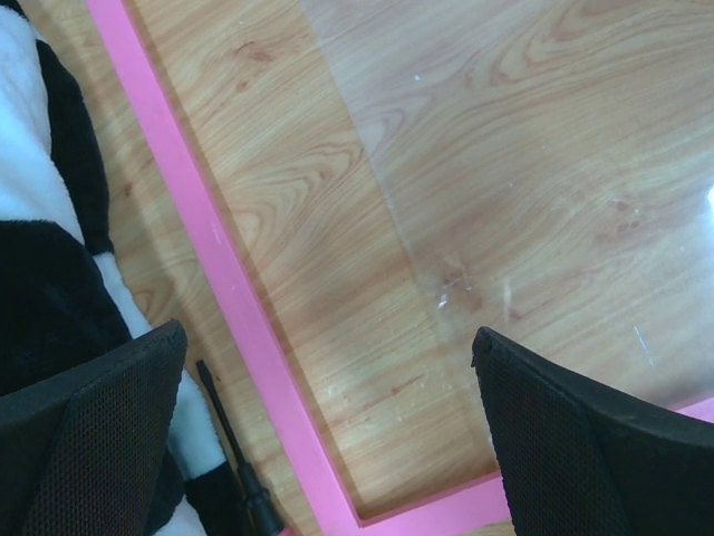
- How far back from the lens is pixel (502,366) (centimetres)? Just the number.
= 12.6
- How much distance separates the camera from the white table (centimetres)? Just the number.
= Not in frame.
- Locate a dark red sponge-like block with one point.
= Not visible.
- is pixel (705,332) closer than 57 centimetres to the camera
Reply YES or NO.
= YES.
